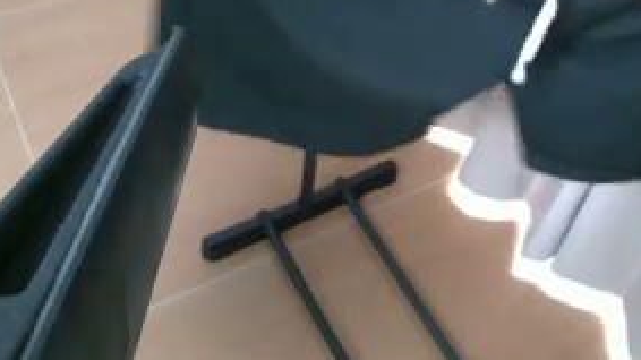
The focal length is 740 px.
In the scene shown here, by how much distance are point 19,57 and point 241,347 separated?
2.616 ft

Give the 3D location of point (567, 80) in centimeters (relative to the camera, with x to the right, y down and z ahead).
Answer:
(21.5, -8.6, 61.6)

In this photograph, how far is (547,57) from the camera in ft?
1.977

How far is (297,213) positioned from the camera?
4.639 ft

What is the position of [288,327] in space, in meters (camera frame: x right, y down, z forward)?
(-0.050, 0.250, 1.327)

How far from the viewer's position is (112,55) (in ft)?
5.298

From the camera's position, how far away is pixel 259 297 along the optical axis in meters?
1.358

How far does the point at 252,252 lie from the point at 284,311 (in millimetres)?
132

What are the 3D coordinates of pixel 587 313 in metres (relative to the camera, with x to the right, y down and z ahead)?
(0.494, 0.246, 1.342)

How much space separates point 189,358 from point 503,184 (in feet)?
2.161

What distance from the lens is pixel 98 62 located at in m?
1.607

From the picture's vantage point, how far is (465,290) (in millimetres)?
1368

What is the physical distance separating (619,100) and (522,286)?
81.0cm

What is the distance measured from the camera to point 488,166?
1435 mm

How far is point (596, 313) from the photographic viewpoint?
1.341 metres

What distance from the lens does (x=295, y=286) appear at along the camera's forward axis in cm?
137.1
